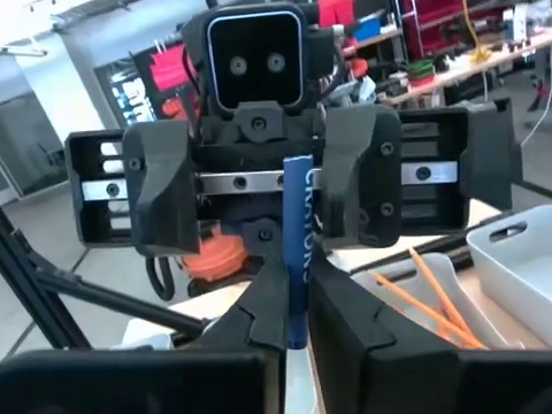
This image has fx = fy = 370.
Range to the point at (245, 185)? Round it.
17 cm
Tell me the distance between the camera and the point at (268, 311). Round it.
7 cm
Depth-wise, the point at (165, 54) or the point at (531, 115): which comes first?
the point at (165, 54)
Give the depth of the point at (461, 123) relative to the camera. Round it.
17 cm
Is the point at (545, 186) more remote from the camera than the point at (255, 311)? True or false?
true
